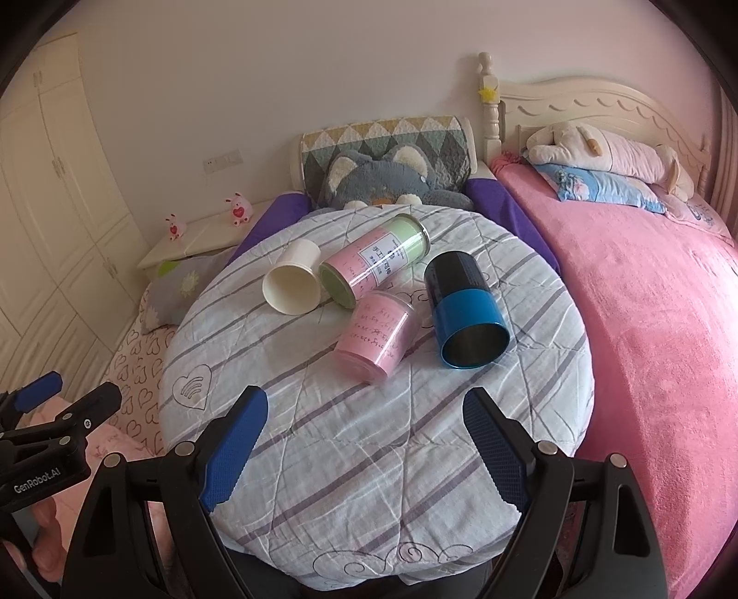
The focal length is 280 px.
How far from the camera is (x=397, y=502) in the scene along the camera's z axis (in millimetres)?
181

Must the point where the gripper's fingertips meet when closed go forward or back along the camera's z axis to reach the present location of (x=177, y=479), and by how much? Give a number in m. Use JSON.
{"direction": "back", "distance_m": 0.074}

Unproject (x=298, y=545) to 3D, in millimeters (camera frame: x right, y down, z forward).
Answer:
(-52, 182, 167)

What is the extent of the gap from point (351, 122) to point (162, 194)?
125.3 cm

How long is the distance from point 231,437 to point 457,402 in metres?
0.198

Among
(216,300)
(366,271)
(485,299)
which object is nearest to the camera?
(485,299)

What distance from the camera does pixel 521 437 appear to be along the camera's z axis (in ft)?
0.240

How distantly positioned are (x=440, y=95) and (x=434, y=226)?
93.5 centimetres

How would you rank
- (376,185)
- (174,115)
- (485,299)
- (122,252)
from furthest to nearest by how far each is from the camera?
(122,252) → (174,115) → (376,185) → (485,299)

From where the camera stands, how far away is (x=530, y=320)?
275 mm

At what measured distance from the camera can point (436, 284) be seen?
27.5cm

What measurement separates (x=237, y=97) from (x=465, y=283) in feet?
4.651

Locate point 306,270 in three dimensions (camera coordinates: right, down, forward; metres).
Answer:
(-0.066, -0.051, 0.313)

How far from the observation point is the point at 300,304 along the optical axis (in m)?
0.349

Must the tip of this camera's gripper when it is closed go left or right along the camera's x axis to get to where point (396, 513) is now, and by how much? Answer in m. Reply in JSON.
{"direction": "right", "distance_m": 0.023}

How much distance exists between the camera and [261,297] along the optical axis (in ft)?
1.268

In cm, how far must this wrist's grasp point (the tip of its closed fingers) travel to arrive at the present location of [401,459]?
11.4

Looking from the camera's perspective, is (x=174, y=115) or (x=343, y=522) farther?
(x=174, y=115)

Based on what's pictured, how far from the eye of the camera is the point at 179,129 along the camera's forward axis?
3.454ft

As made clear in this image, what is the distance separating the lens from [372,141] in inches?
37.67

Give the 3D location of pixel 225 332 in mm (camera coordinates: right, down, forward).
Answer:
(-186, 23, 350)

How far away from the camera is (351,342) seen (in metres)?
0.241

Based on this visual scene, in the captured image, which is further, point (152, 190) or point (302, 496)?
point (152, 190)

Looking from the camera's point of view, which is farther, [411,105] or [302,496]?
[411,105]

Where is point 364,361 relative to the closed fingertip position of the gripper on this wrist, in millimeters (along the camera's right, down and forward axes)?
(-1, 2, 109)

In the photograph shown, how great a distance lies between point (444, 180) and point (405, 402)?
3.137ft

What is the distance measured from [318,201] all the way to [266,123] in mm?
532
